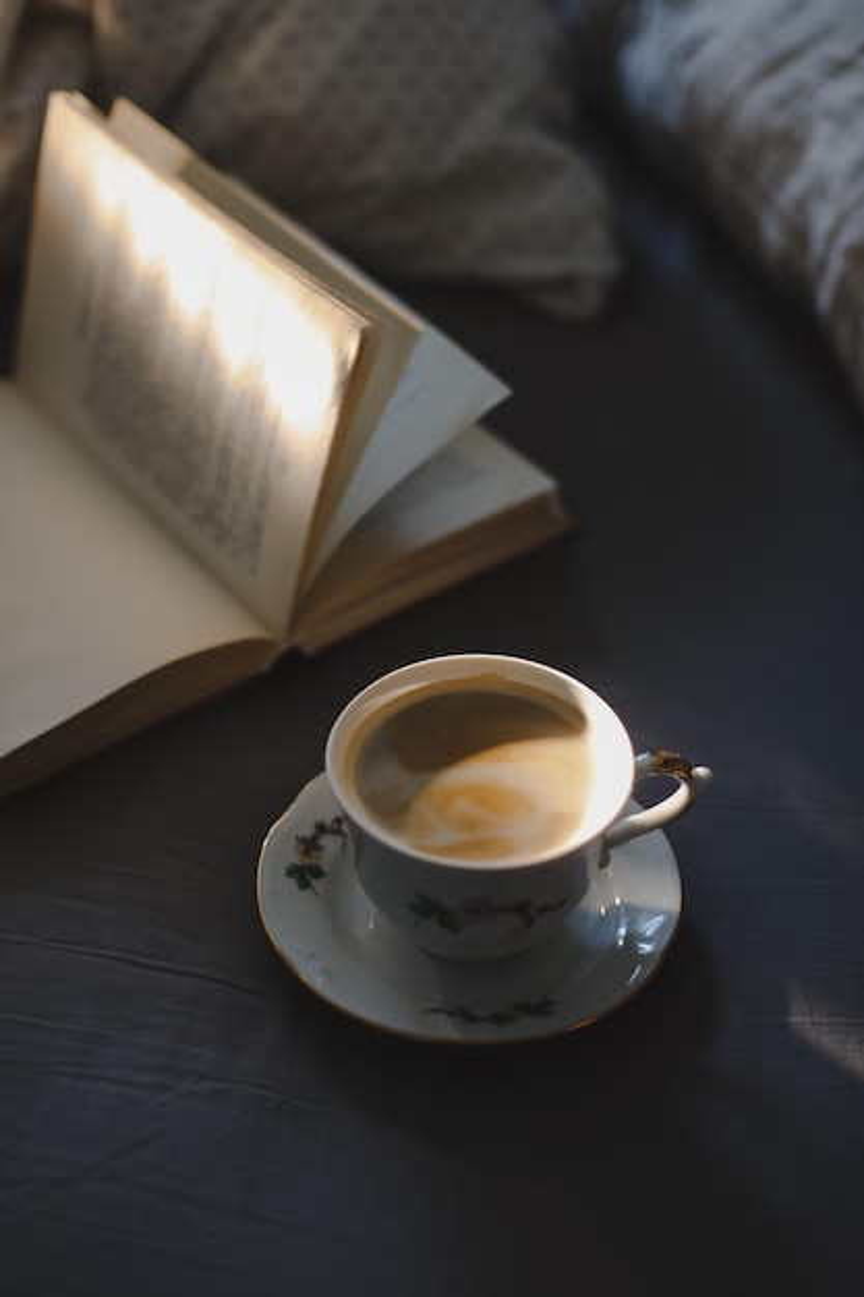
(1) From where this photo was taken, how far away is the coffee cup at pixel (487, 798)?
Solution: The depth is 67.7 cm.
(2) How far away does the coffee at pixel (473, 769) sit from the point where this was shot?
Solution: 68.7 cm, roughly.
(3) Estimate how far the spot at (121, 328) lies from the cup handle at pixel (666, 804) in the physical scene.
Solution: approx 34.7 cm
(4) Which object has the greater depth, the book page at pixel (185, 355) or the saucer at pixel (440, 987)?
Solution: The book page is the more distant one.
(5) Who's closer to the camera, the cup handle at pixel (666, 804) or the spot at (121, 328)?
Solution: Looks like the cup handle at pixel (666, 804).
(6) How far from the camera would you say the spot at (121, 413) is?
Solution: It's 90.8 cm away.
